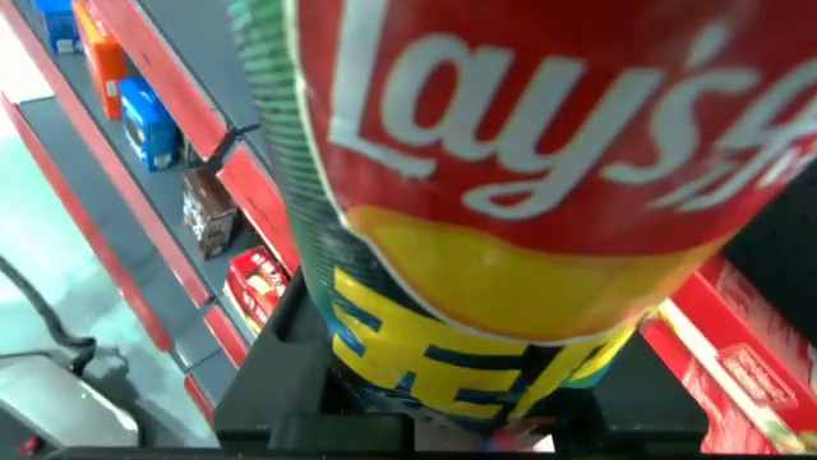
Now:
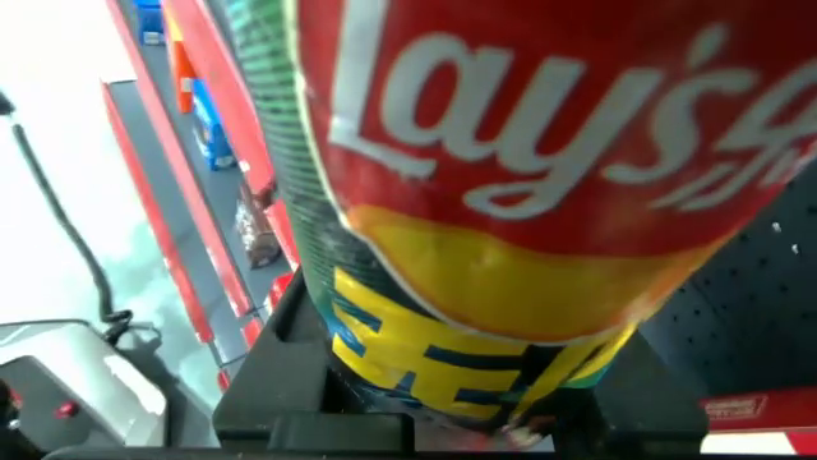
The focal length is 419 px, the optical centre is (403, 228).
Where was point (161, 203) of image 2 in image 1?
[99, 220]
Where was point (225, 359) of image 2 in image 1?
[188, 363]
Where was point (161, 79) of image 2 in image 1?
[82, 88]
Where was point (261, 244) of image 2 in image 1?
[211, 231]
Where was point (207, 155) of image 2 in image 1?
[144, 156]
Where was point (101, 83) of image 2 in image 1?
[9, 103]
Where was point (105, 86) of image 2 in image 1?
[14, 106]
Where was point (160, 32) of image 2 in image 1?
[75, 39]
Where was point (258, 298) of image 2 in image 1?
[217, 286]
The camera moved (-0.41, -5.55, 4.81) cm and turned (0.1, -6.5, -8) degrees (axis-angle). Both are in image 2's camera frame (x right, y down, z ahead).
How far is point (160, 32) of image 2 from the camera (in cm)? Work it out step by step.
Same point in image 1: (75, 39)
Lens distortion: small
Without the rotation = (75, 39) rotated by (-0.1, 6.5, 8) degrees = (172, 16)
Shift in y = 16 - 32 = -16 px
Pixels from centre = 16 - 228 = -212 px
Depth = (focal length * move down - pixels from centre * move ahead) / shift = (419 * (-5.55) - (-212) * 4.81) / (-16) = (-2325.45 - (-1019.72)) / (-16) = -1305.73 / (-16) = 81.6 cm
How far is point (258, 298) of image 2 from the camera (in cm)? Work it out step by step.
Same point in image 1: (217, 286)
Lens distortion: small
Without the rotation = (217, 286) rotated by (-0.1, 6.5, 8) degrees = (265, 262)
Shift in y = 262 - 298 = -36 px
Pixels from centre = 262 - 228 = 34 px
Depth = (focal length * move down - pixels from centre * move ahead) / shift = (419 * (-5.55) - 34 * 4.81) / (-36) = (-2325.45 - 163.54) / (-36) = -2488.99 / (-36) = 69.1 cm
